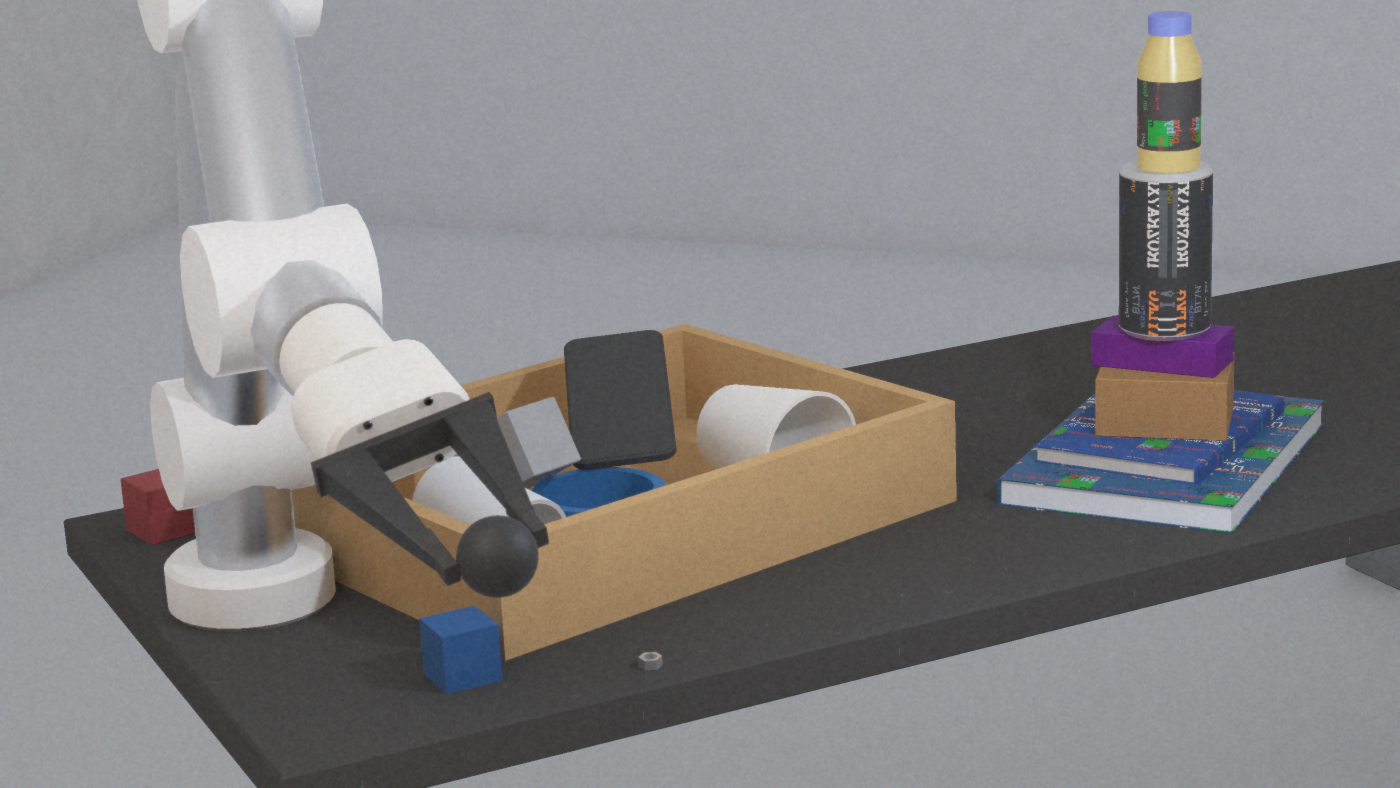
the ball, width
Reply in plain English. 0.04 m wide.
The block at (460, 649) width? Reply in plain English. Something like 0.05 m.
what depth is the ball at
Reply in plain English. The depth is 1.27 m.
